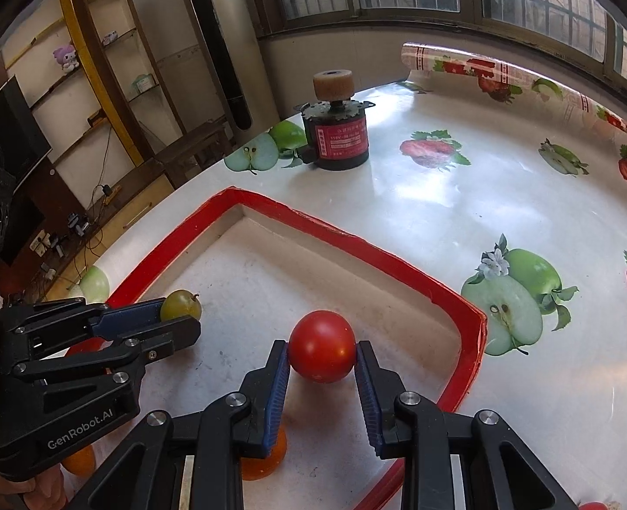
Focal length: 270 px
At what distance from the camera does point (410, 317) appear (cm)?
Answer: 13.9 cm.
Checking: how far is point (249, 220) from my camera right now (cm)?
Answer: 21.6 cm.
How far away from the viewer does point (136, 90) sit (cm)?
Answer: 123.7 cm.
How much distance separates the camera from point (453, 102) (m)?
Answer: 0.323 m.
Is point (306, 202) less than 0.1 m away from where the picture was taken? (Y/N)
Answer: N.
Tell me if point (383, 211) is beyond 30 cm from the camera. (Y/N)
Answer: N.
